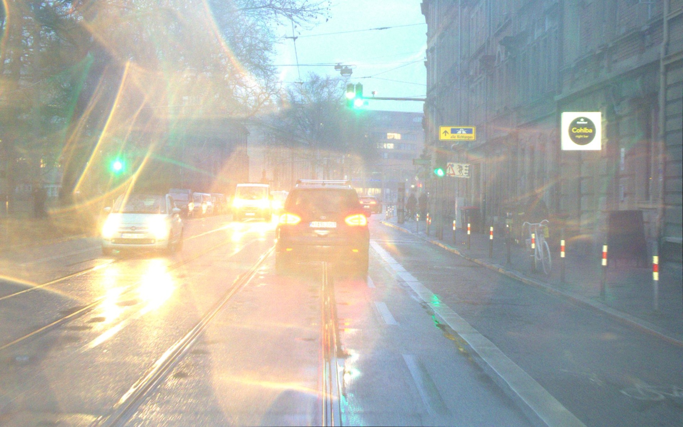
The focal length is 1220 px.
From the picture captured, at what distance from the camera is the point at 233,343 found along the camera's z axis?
12.6 meters

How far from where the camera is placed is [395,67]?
4514 cm

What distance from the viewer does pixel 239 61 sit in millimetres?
62990

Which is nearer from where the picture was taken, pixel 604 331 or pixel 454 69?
pixel 604 331

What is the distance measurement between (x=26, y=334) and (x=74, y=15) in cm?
2531

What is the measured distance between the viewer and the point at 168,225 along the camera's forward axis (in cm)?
2884

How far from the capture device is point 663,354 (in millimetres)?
12469

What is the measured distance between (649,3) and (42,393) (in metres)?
19.1

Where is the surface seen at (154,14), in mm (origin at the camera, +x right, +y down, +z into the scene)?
(-6150, -6449, 40573)

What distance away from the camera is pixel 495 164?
50256 mm

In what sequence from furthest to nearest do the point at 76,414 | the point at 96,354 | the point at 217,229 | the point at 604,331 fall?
the point at 217,229
the point at 604,331
the point at 96,354
the point at 76,414

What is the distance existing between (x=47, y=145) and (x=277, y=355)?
5926 centimetres

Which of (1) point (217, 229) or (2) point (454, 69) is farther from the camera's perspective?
(2) point (454, 69)

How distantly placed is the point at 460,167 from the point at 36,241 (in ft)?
72.8

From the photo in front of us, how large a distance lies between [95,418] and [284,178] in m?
14.7

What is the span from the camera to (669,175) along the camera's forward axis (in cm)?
2561

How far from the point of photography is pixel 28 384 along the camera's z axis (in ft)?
31.1

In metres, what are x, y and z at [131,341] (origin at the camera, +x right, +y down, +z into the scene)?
(-2.12, 1.34, 12.43)

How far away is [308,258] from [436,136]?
22961 mm

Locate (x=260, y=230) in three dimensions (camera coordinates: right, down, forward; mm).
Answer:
(-1474, 403, 22871)

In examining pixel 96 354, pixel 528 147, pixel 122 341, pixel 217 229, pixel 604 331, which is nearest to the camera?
pixel 96 354

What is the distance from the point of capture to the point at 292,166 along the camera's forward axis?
23.0 metres

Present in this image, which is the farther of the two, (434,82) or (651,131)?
(434,82)
